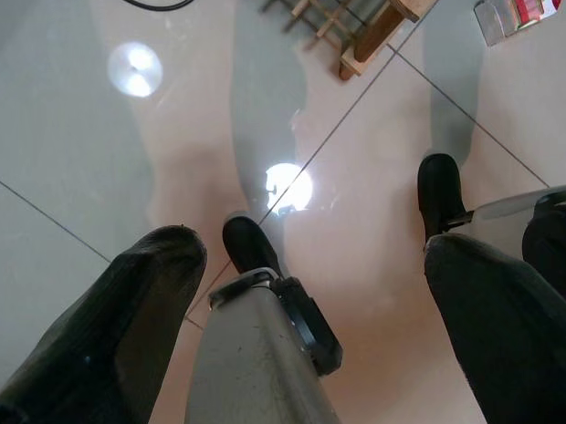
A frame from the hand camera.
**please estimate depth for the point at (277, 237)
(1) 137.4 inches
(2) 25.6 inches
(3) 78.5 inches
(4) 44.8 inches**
2

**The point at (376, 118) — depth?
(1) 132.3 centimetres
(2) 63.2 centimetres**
2

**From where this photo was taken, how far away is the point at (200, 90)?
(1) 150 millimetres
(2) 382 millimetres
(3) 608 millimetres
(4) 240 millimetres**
3

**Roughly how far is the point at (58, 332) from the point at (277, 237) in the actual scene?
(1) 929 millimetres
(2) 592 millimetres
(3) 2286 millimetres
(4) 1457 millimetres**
2

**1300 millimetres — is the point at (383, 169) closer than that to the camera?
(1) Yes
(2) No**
1

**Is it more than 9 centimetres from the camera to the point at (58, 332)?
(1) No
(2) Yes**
1

